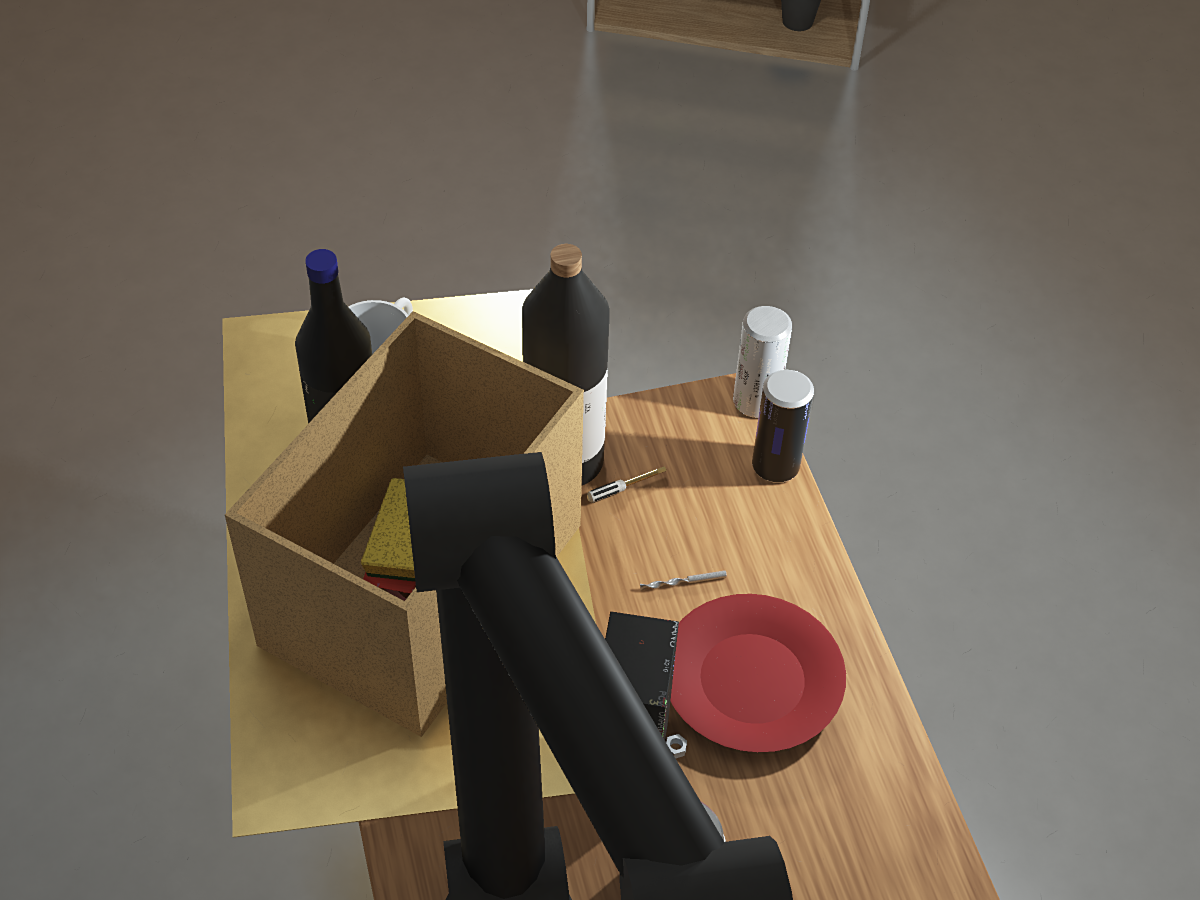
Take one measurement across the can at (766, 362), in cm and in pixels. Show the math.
Real size ~ 5.2 cm
Endpoints: (738, 358), (785, 365)
Apparent size = sqrt((785 - 738)**2 + (365 - 358)**2) = 48 px
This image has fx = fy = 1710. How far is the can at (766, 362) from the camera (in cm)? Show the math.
Distance from the camera = focal length * real size / apparent size = 1710 * 5.2 / 48 = 185.2 cm
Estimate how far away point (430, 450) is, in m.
1.86
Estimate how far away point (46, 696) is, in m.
2.44
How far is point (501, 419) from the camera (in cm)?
174.9
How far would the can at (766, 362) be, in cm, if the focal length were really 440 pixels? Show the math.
Distance from the camera = focal length * real size / apparent size = 440 * 5.2 / 48 = 47.7 cm
